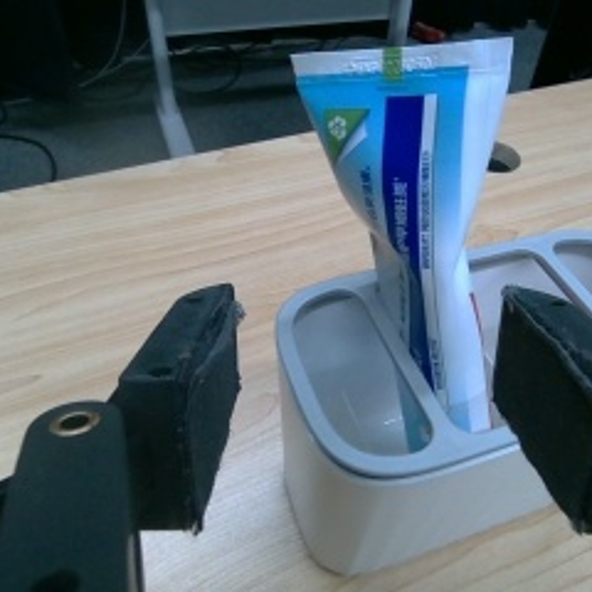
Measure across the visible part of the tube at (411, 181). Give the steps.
Real size ~ 9.5 cm
Opposite edges: (401, 48), (426, 376)
Size in the image = sqrt((426 - 401)**2 + (376 - 48)**2) = 329 px
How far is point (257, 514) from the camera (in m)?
0.249
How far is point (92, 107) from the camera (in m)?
1.654
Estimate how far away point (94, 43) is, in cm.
167.3
